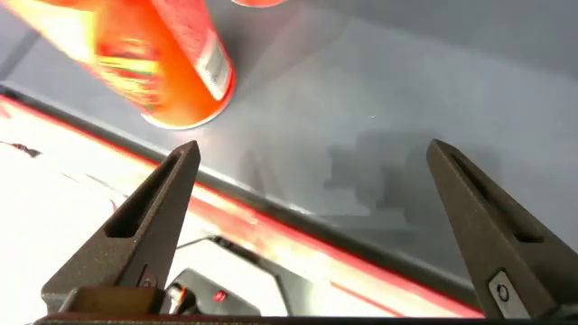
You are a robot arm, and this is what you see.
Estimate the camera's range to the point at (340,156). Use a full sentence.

From the look of it, the point at (340,156) is 0.181 metres from the camera.

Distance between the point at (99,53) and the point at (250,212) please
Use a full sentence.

The 3D distance between the point at (99,53) and the point at (250,212) comes to 0.106 metres.

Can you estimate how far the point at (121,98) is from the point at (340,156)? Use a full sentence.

From the point at (340,156) to the point at (121,98) it is 0.160 metres.

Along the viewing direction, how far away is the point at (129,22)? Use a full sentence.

The z-distance from the camera to the point at (129,22) is 0.112 metres.

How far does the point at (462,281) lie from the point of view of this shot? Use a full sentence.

Measured from the camera, the point at (462,281) is 0.154 metres away.

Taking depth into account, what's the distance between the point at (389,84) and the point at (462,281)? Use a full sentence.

The point at (462,281) lies at a distance from the point at (389,84) of about 0.122 metres.

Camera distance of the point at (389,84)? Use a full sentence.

From the viewpoint of this photo, the point at (389,84) is 0.195 metres away.

